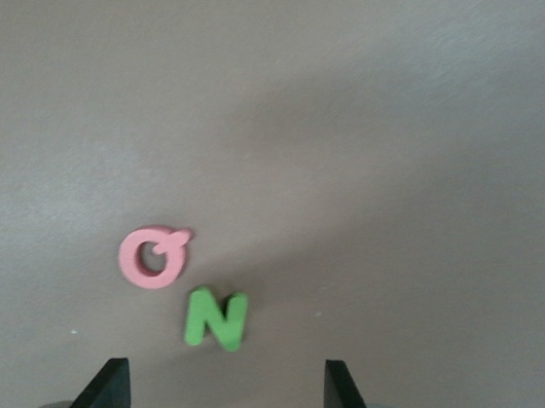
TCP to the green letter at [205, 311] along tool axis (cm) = 5
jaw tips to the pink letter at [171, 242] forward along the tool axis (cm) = 4
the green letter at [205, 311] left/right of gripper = left
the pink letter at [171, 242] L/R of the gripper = left
